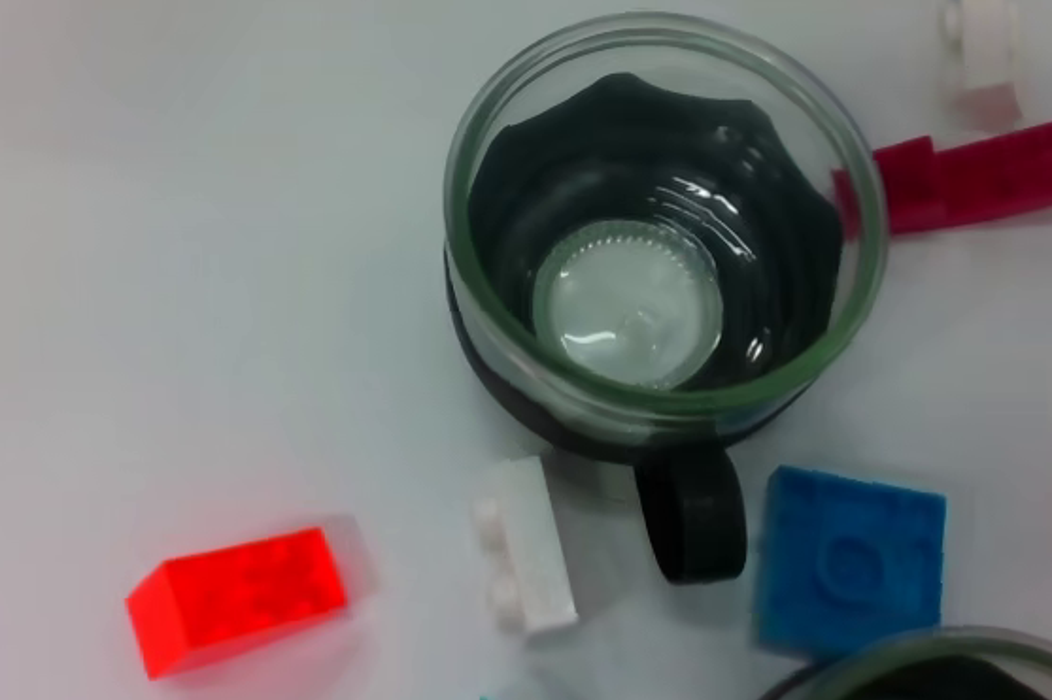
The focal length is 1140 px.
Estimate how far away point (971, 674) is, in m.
0.183
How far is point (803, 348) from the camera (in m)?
0.195
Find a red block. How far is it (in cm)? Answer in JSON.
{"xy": [218, 604], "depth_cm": 19.3}
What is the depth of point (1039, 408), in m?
0.231
